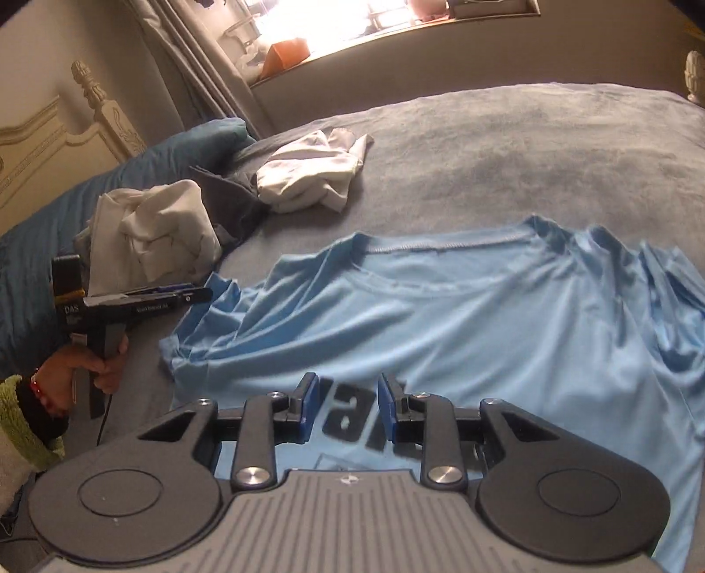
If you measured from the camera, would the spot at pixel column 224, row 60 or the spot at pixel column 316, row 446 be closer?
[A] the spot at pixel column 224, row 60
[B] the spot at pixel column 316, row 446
[B] the spot at pixel column 316, row 446

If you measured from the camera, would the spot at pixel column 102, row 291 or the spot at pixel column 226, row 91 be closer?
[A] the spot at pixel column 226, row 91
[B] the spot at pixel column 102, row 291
[B] the spot at pixel column 102, row 291

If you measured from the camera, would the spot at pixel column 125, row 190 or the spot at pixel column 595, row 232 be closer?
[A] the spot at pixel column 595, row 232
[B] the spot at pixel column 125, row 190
[A] the spot at pixel column 595, row 232

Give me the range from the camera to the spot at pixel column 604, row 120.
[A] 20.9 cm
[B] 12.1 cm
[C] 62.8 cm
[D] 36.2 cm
[D] 36.2 cm

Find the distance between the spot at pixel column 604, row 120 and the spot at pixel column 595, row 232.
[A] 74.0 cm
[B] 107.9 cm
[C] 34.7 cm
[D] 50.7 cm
[C] 34.7 cm

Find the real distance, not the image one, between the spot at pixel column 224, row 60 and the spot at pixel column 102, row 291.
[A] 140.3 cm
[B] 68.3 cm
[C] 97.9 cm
[A] 140.3 cm

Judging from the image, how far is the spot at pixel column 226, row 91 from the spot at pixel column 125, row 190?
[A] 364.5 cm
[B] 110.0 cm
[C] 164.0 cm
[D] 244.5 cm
[B] 110.0 cm

